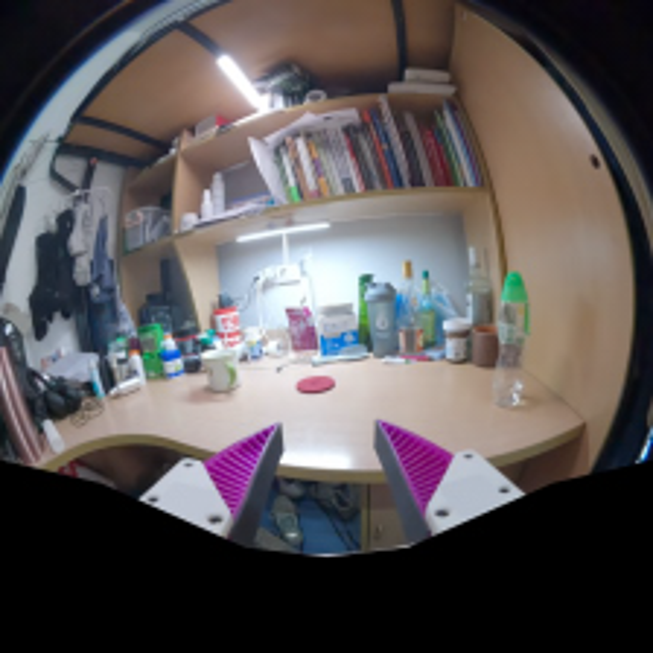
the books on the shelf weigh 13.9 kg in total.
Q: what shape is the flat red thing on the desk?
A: round, like a disc
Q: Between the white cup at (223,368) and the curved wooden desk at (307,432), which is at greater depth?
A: Measured from the camera, the farther of the white cup at (223,368) and the curved wooden desk at (307,432) is the white cup.
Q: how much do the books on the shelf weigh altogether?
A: 13.9 kg
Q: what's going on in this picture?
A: a two-fingered gripper is held in front of a wooden desk with bottles, a mug and other items on it, with a shelf of books above.
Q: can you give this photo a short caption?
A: a gripper reaches toward a cluttered wooden desk under a bookshelf.
